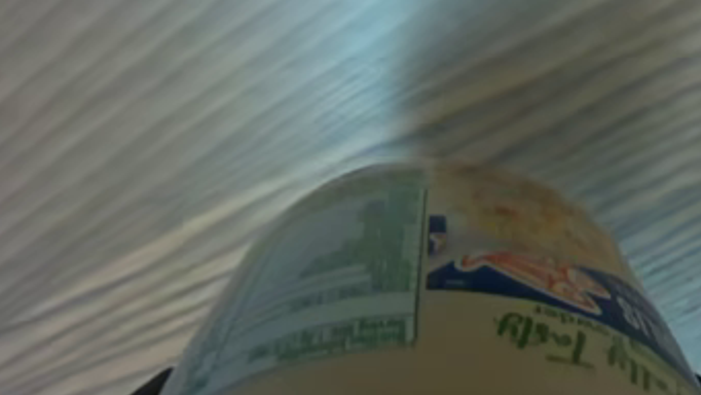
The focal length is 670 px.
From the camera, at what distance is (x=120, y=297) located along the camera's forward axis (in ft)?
0.855

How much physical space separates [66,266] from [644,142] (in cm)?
20.9

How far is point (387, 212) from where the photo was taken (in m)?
0.086

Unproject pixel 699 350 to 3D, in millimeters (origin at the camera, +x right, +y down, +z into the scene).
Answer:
(123, 54, 223)

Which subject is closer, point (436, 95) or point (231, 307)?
point (231, 307)

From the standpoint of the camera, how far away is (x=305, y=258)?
83 millimetres

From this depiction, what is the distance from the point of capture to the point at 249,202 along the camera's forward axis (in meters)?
0.239

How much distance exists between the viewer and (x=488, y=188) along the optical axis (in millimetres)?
93

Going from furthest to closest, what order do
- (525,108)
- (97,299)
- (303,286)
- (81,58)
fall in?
(97,299) → (81,58) → (525,108) → (303,286)

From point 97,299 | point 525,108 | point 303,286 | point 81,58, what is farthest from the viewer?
point 97,299

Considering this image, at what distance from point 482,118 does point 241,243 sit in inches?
3.78

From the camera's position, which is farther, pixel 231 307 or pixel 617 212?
pixel 617 212

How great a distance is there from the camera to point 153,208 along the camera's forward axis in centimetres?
24.6

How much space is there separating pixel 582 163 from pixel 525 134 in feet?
0.070

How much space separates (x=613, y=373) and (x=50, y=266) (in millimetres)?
239

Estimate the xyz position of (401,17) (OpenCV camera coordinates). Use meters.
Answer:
(0.017, -0.057, 0.209)

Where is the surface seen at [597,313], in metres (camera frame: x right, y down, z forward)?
(0.028, 0.013, 0.072)

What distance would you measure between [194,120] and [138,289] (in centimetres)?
6.9

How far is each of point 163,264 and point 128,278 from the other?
15 mm

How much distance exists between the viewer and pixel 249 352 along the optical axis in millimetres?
71

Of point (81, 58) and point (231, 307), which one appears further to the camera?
point (81, 58)

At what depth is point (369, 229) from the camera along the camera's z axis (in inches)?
3.29

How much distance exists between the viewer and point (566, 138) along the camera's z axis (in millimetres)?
210
